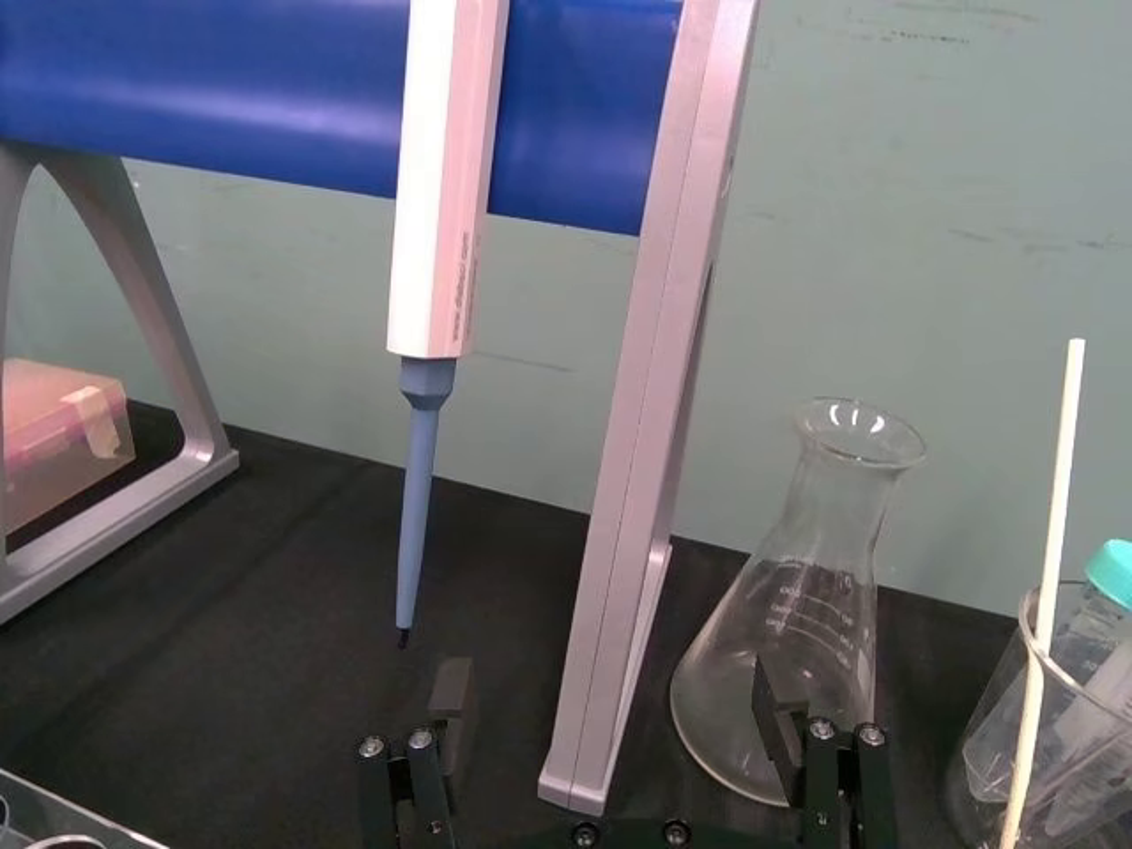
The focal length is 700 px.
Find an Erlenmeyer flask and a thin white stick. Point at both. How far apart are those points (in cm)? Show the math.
Erlenmeyer flask: at (800, 605), depth ≈ 23.7 cm
Thin white stick: at (1074, 361), depth ≈ 23.9 cm
Difference across the image ≈ 12.7 cm
Depth difference = 23.9 - 23.7 = 0.2 cm
Straight-line distance = √(difference across the image² + depth difference²) = √(12.7² + 0.2²) = 12.7 cm
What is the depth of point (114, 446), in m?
0.426
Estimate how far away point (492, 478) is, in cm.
79.3
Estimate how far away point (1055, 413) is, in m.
0.564
